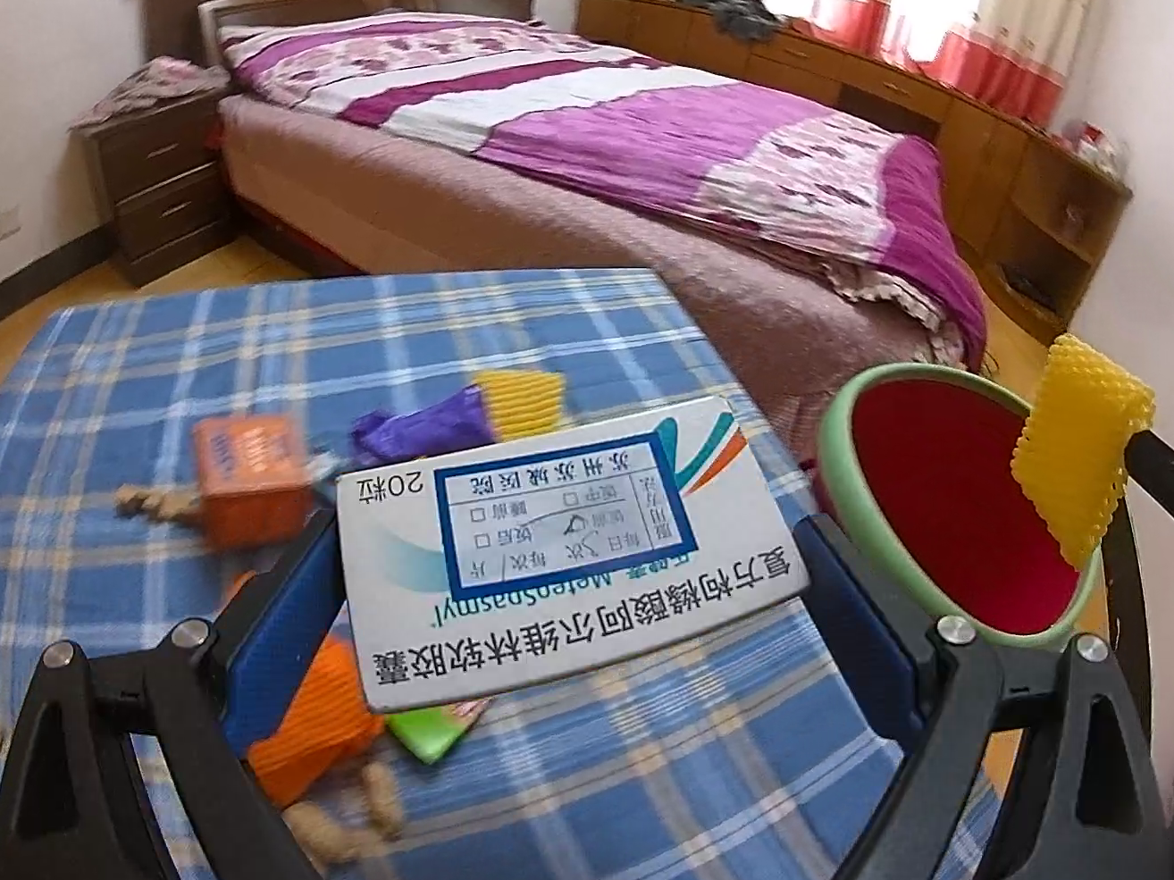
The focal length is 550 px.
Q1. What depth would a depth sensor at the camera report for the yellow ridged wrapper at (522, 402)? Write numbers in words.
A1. Thirty-one centimetres.

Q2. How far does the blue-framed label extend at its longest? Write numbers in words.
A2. Five centimetres.

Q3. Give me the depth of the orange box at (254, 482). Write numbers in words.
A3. Twenty centimetres.

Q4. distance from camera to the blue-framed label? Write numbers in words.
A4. Ten centimetres.

